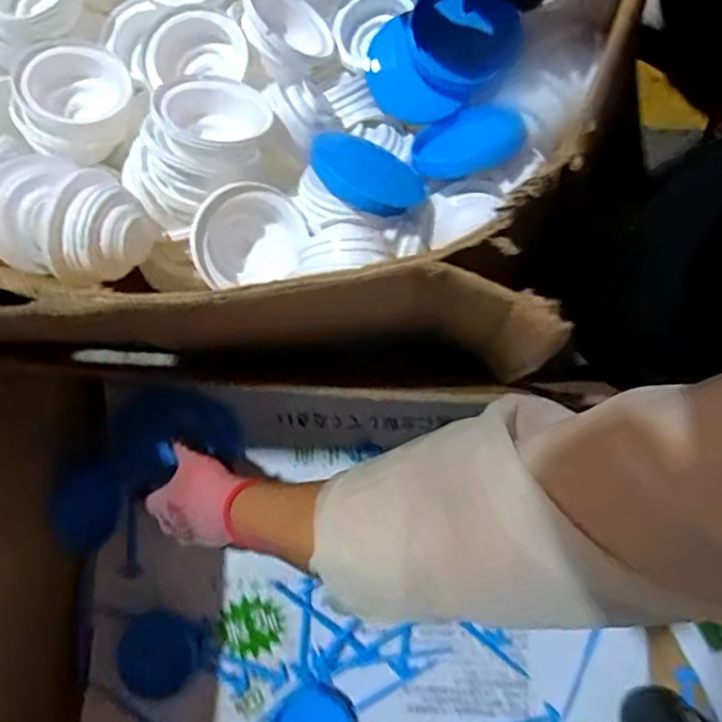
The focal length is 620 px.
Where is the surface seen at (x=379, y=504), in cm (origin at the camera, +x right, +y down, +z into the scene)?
(1.0, 7.8, 35.2)

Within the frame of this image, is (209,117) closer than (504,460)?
No

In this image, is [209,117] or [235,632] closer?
[209,117]

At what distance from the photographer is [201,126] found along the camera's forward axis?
1.336 ft

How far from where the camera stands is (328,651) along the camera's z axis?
0.66 metres

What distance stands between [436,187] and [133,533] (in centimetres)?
48.3

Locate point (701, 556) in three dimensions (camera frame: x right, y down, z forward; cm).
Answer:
(11.3, 6.4, 21.3)

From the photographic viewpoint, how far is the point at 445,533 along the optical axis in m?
0.32

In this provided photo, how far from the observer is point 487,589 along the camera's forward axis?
0.30 metres

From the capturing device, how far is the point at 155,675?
651 millimetres

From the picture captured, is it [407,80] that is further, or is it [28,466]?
[28,466]

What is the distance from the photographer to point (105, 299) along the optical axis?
12.34 inches

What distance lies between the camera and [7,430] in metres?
0.59

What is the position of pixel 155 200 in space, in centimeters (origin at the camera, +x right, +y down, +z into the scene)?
(-13.4, -10.6, 39.8)

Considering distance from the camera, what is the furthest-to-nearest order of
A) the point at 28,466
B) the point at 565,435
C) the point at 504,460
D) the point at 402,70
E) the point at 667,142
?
1. the point at 667,142
2. the point at 28,466
3. the point at 402,70
4. the point at 504,460
5. the point at 565,435

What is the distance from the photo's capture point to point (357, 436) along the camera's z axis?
2.186 ft

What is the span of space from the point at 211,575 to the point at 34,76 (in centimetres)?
49.4

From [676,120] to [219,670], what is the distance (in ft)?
2.61

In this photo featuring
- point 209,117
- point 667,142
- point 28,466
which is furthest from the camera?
point 667,142

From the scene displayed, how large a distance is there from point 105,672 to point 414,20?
0.67 meters

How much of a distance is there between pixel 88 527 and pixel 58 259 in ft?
1.17

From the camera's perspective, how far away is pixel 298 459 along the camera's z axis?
678mm

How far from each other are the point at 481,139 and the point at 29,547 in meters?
0.54
